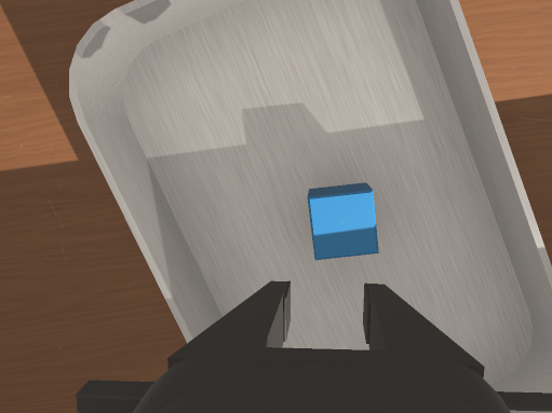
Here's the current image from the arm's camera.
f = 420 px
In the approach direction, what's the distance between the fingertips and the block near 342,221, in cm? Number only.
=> 7.6
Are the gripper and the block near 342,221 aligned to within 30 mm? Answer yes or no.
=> Yes
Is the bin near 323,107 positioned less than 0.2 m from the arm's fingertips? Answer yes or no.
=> Yes
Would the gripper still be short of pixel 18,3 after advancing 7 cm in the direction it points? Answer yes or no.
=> Yes
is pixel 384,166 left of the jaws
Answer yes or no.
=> No
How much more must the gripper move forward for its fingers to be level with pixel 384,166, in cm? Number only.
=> 11.3
